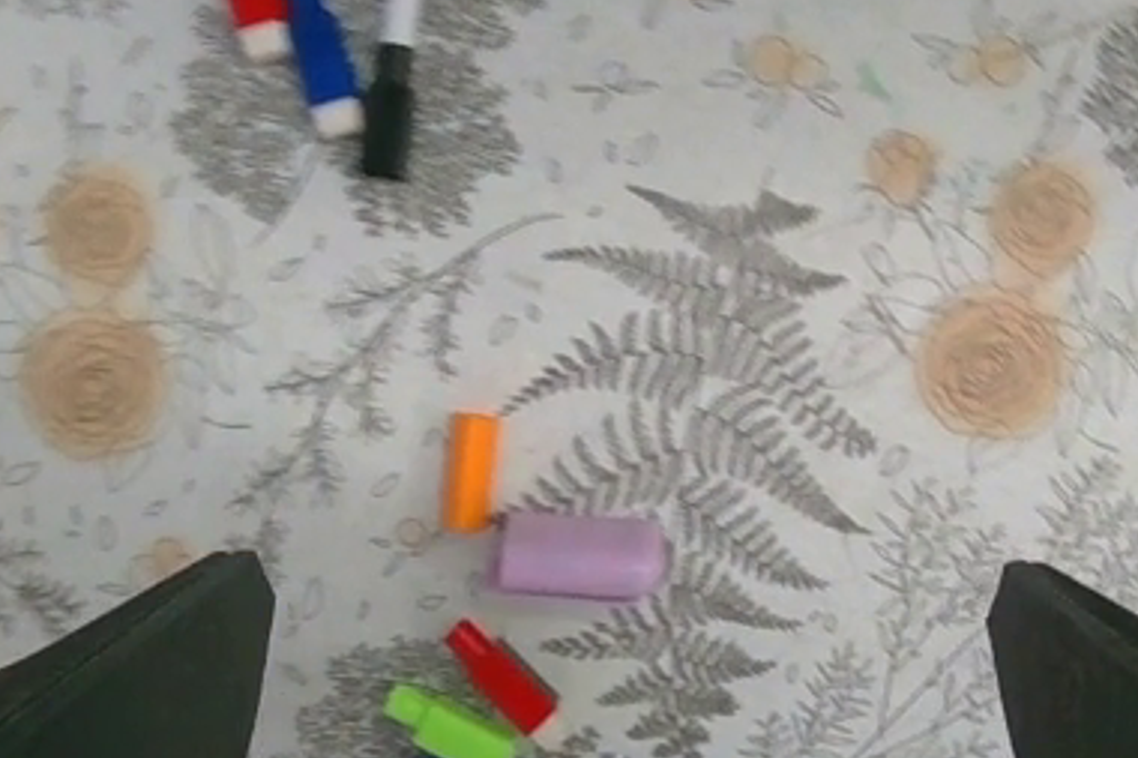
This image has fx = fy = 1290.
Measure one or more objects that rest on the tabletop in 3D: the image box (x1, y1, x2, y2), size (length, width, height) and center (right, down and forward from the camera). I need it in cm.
1. purple block: [491, 512, 668, 602], [4.2, 2.0, 2.1], [0.3, 4.5, 33.1] cm

